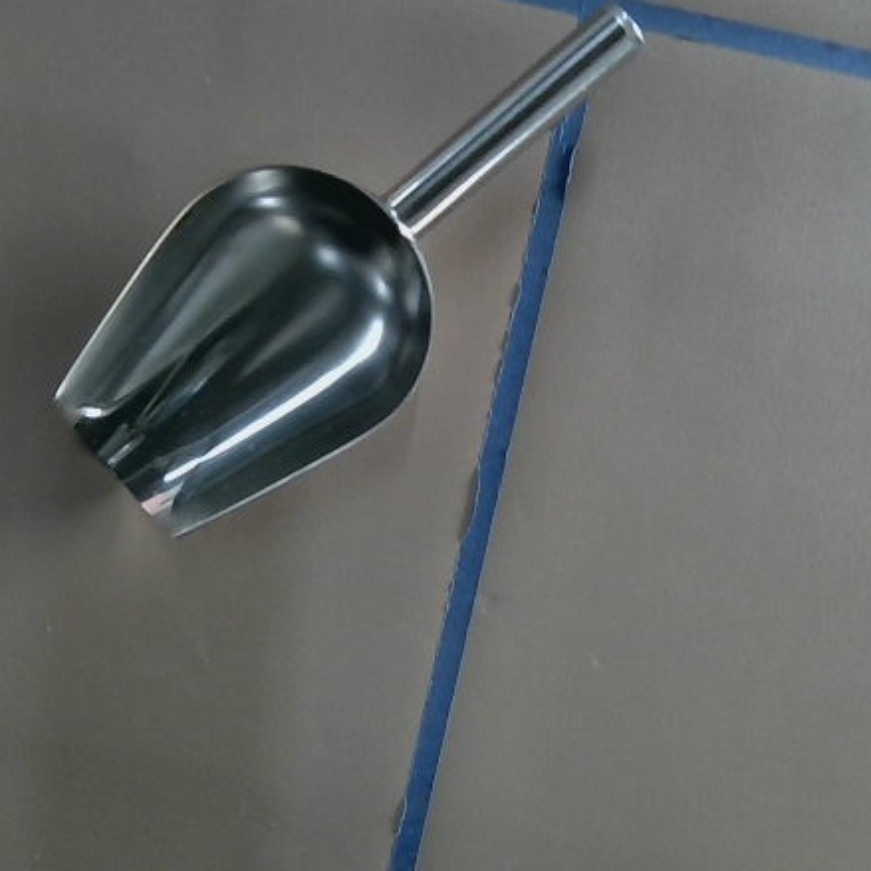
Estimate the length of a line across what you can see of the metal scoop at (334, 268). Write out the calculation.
Actual size ~ 23.4 cm
Edges: (112, 469), (620, 10)
Size in the image = sqrt((620 - 112)**2 + (469 - 10)**2) = 685 px
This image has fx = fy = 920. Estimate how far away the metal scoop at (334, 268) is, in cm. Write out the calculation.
Distance from the camera = focal length * actual size / size in the image = 920 * 23.4 / 685 = 31.4 cm
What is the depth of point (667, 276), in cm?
34.3
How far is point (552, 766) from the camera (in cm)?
35.9
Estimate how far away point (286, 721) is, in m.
0.36
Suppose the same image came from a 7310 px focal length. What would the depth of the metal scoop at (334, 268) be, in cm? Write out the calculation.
Distance from the camera = focal length * actual size / size in the image = 7310 * 23.4 / 685 = 249.7 cm
